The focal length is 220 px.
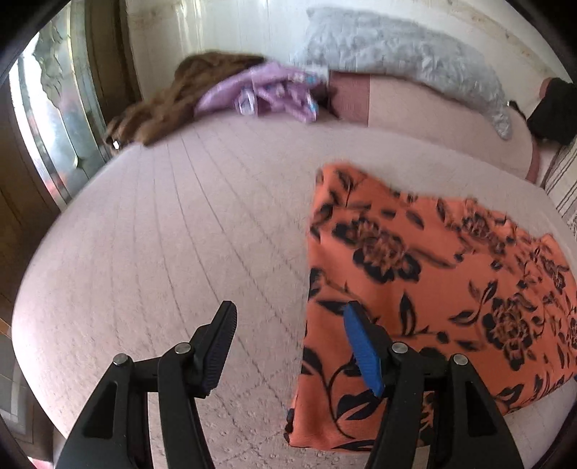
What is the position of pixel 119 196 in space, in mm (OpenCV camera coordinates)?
(-280, -86, 285)

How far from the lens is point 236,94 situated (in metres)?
0.407

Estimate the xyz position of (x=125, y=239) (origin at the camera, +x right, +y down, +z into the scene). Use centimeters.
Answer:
(-20.0, -1.1, 22.0)

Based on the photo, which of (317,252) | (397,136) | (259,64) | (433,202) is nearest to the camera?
(317,252)

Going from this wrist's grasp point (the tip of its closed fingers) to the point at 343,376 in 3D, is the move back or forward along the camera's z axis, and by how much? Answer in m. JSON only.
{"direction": "back", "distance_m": 0.032}

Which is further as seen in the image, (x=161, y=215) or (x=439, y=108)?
(x=439, y=108)

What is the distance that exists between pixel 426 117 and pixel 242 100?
452 millimetres

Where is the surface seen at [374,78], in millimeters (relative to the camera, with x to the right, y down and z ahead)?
(210, -408, 389)

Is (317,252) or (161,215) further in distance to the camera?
(161,215)

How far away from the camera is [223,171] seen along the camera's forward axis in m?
0.302

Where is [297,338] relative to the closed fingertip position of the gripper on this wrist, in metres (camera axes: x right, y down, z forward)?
(0.008, 0.032, 0.022)

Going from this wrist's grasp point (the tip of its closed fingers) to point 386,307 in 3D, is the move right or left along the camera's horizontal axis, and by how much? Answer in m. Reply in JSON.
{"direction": "right", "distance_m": 0.067}

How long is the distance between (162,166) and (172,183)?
0.266 feet

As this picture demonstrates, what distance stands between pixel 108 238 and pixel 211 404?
24.3 cm

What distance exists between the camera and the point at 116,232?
0.229 m

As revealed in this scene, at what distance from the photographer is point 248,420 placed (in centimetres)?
11.2

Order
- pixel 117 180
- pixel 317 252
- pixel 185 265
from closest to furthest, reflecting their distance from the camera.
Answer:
pixel 317 252 < pixel 185 265 < pixel 117 180

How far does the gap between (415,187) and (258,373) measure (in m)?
0.312

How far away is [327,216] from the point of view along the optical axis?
0.188m

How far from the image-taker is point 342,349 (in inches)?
4.32

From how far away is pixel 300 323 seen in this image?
161 mm

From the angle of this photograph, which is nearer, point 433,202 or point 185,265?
point 185,265

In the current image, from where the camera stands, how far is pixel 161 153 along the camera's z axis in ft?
1.211

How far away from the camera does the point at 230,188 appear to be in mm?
271

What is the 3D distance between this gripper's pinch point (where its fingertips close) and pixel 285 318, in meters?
0.038

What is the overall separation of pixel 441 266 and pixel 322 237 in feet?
0.367

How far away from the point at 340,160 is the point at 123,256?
332 millimetres
